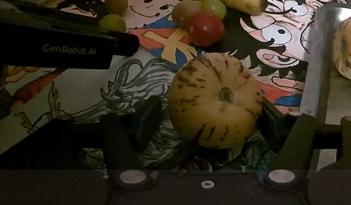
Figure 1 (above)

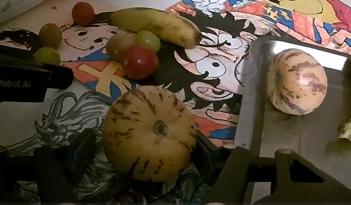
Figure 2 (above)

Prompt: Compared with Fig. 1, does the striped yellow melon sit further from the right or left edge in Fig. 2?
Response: Right

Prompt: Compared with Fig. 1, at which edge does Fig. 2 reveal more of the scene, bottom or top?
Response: Top

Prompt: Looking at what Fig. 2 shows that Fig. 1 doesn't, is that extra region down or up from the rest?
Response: Up

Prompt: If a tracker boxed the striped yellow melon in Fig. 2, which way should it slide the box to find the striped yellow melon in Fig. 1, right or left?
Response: Right

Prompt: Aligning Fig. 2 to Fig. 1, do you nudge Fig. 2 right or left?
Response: Right

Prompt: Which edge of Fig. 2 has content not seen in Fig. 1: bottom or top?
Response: Top

